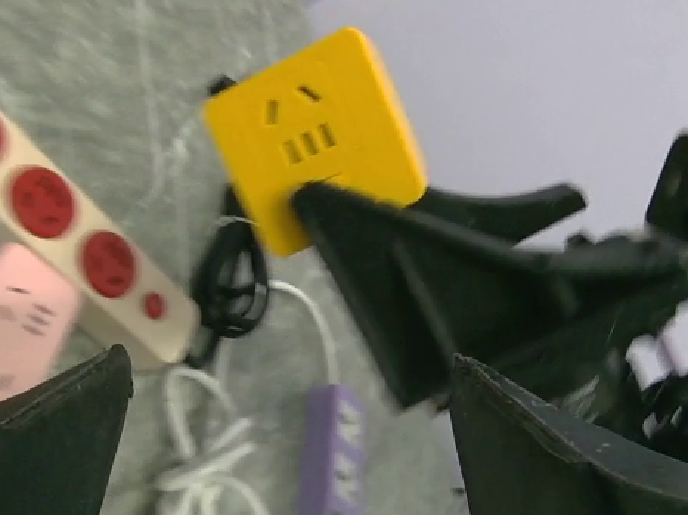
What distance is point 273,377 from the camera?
0.459 meters

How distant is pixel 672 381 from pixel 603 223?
18.94 inches

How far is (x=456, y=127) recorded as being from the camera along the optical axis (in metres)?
0.760

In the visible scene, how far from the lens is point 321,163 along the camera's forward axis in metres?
0.192

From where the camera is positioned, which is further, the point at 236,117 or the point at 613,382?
the point at 613,382

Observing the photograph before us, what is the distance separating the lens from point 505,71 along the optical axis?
0.737m

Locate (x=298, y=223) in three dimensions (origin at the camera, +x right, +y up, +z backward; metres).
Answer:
(-0.015, 0.011, -0.193)

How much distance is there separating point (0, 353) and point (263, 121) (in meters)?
0.149

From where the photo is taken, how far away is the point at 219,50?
558 millimetres

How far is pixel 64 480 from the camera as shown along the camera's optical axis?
4.11 inches

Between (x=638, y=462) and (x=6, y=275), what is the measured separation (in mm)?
254

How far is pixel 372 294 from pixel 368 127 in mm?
54

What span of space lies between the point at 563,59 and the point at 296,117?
618mm

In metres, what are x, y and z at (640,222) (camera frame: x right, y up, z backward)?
(0.337, 0.040, -0.680)

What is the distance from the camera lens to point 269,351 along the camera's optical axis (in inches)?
18.28

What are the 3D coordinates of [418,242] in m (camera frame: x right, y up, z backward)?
(0.024, 0.005, -0.189)

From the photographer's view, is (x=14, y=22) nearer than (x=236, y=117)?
No

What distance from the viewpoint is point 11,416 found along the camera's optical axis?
0.301 feet

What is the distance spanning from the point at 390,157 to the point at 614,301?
82mm

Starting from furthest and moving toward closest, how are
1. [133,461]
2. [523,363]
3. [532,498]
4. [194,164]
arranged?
[194,164] → [133,461] → [523,363] → [532,498]

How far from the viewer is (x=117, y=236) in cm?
30.7

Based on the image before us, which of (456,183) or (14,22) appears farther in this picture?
(456,183)

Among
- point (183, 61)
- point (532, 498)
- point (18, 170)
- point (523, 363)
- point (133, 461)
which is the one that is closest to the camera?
point (532, 498)
